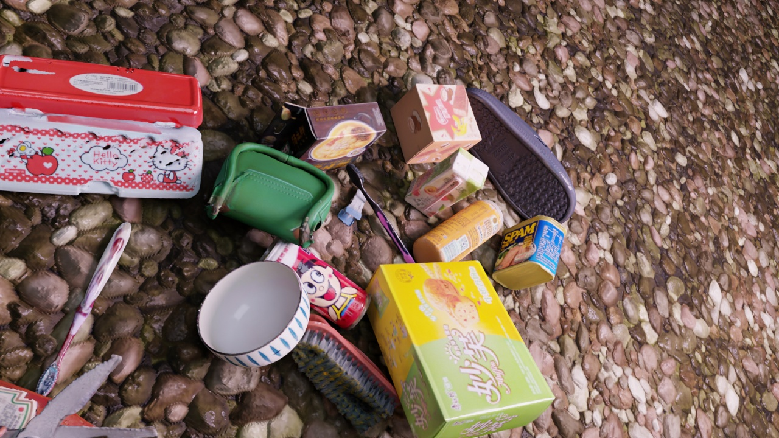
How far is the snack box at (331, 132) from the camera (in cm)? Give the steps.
Endpoints: (261, 136), (383, 135)
Real span ≈ 15.2 cm
Span in pixels = √((383 - 261)² + (136 - 135)²) = 122 px
Focal length ≈ 560 px
Depth = focal length × real span / span in pixels = 560 × 15.2 / 122 = 69.8 cm
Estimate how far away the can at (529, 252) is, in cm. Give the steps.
Endpoints: (538, 215), (520, 289)
Real span ≈ 11.3 cm
Span in pixels = √((538 - 520)² + (289 - 215)²) = 76 px
Depth = focal length × real span / span in pixels = 560 × 11.3 / 76 = 83.3 cm
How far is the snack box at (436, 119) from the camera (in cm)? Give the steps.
Endpoints: (418, 83), (443, 160)
Real span ≈ 12.1 cm
Span in pixels = √((443 - 418)² + (160 - 83)²) = 81 px
Depth = focal length × real span / span in pixels = 560 × 12.1 / 81 = 83.7 cm
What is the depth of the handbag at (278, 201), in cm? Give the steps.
Endpoints: (217, 175), (329, 211)
Real span ≈ 13.3 cm
Span in pixels = √((329 - 217)² + (211 - 175)²) = 118 px
Depth = focal length × real span / span in pixels = 560 × 13.3 / 118 = 63.1 cm
